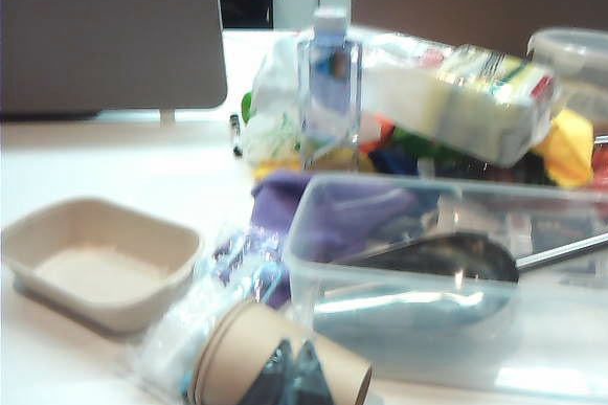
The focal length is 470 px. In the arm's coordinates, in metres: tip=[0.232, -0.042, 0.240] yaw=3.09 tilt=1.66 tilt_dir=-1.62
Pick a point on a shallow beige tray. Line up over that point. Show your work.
Shallow beige tray: at (99, 257)
Where the gripper would land: below the image
Offset right in the image ≈ -0.226 m
Offset up in the image ≈ 0.323 m
Image right, in the arm's axes = (cos(yaw), sin(yaw)) = (cos(3.09), sin(3.09)) = (-0.999, 0.052)
Image up, in the arm's axes = (-sin(yaw), cos(yaw)) = (-0.052, -0.999)
Move = offset right × image right + offset up × image up = -0.226 × (-0.999, 0.052) + 0.323 × (-0.052, -0.999) = (0.209, -0.334) m
Goal = tip + move = (0.232, -0.042) + (0.209, -0.334) = (0.441, -0.376) m
Distance to move = √(0.209² + (-0.334)²) = 0.394 m
Lined up before the move (within 0.02 m)? 0.394 ≥ 0.02, so no
